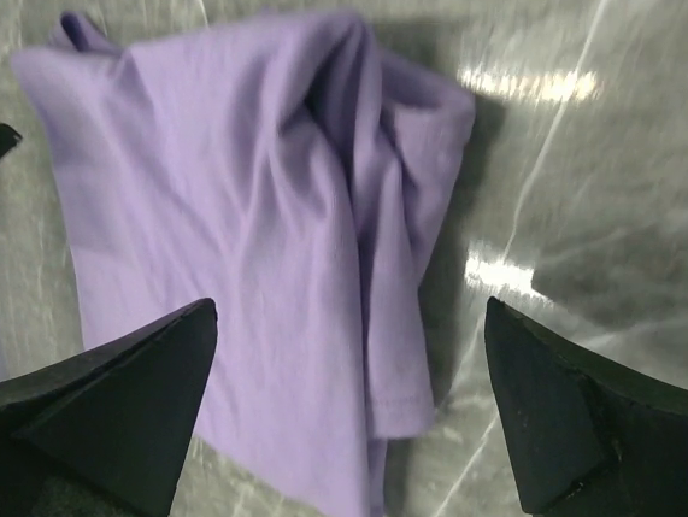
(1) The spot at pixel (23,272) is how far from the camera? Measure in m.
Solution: 0.527 m.
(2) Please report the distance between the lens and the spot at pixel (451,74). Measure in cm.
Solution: 15.5 cm.
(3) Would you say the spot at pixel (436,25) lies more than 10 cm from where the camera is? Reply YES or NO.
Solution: YES.
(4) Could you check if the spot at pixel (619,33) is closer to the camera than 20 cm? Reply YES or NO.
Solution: YES.
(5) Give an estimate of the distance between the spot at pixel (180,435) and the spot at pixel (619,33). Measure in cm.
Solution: 15.7 cm.
